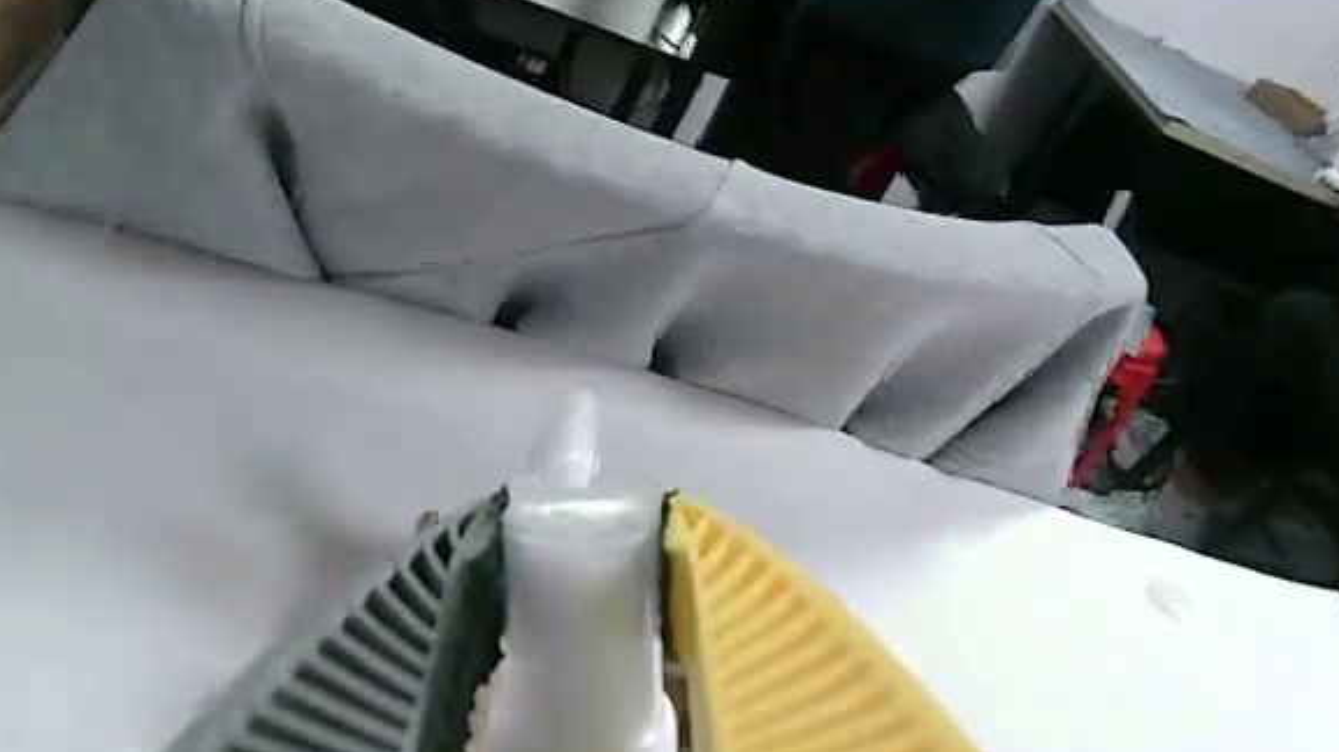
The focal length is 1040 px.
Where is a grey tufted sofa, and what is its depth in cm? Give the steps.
Position in the image: (581, 258)
Edges: (64, 51), (1114, 354)
Apparent size = √((1114 - 64)² + (354 - 51)²) = 1093 px
True size ≈ 49.2 cm
Distance from the camera = focal length · true size / apparent size = 1040 · 49.2 / 1093 = 46.8 cm
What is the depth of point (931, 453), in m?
0.59
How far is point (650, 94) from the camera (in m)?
1.47
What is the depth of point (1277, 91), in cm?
215.7
